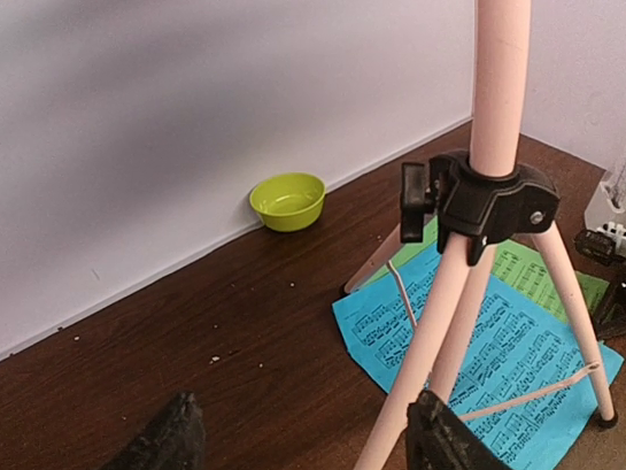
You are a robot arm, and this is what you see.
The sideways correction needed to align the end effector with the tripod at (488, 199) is 6.8 cm to the right.
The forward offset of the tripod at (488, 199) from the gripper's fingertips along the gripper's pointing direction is 6.1 cm.
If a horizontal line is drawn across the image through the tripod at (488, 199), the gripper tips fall below it.
